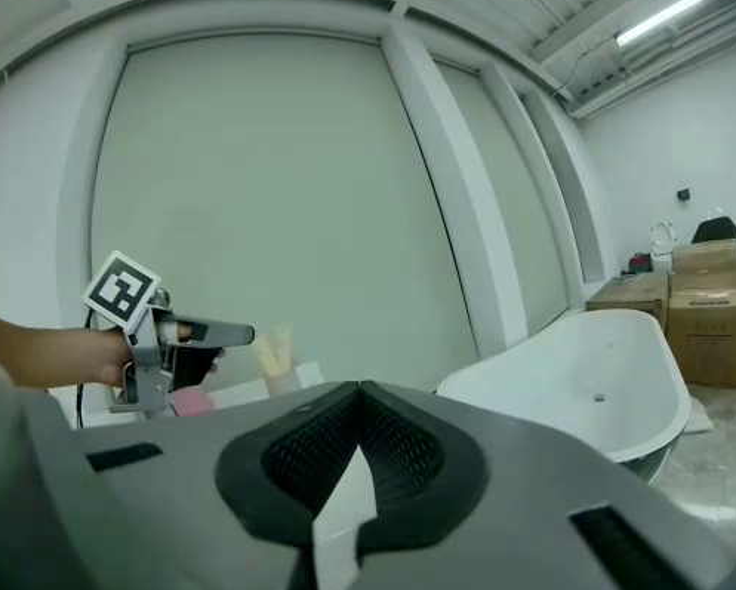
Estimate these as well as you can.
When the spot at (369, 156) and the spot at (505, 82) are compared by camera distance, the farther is the spot at (505, 82).
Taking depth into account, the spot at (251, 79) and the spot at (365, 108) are 24.4 in apart.
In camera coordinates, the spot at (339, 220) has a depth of 35.0 in.
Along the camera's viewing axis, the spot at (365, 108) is 38.1 in out.
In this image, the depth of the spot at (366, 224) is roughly 36.8 in.
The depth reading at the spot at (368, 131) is 38.0 in.
